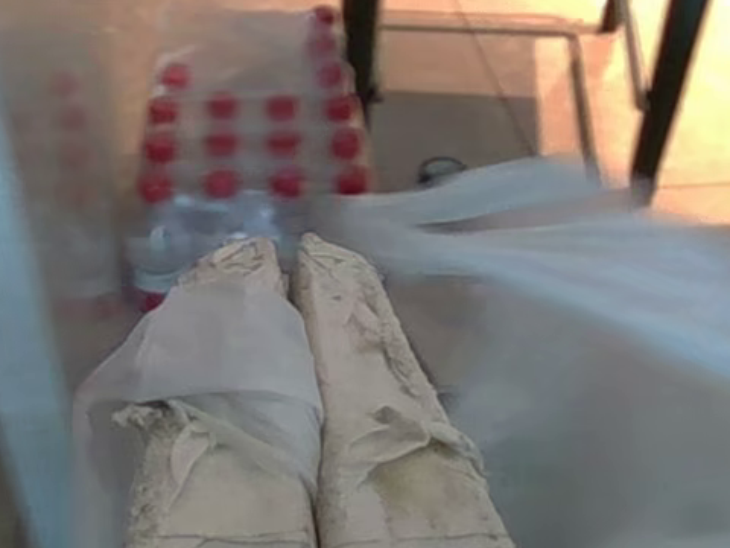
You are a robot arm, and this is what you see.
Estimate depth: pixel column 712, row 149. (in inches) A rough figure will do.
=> 54 inches
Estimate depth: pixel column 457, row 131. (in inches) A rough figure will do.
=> 54 inches
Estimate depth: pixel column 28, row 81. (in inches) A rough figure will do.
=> 19 inches
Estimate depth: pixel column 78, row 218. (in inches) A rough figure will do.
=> 25 inches
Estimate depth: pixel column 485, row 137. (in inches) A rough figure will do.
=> 54 inches
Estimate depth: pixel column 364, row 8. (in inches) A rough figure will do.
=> 45 inches
